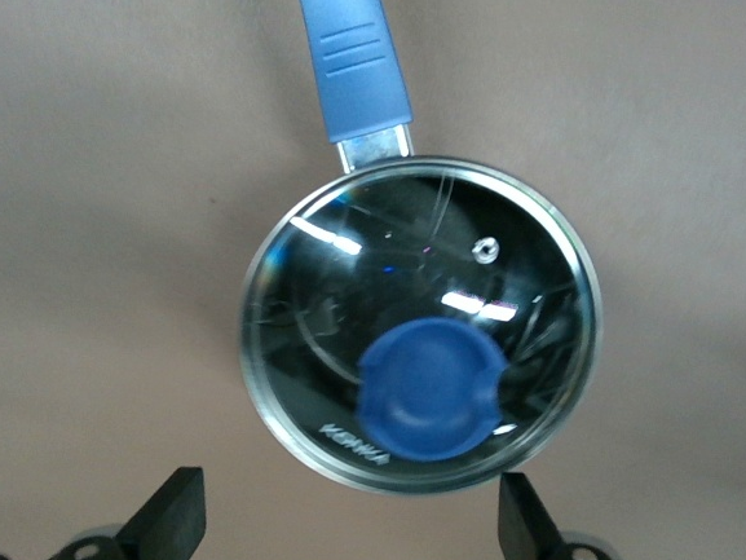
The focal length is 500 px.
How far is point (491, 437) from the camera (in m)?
0.247
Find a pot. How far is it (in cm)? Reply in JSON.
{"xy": [422, 322], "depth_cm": 19.8}
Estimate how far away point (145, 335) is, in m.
0.324
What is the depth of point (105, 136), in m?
0.285
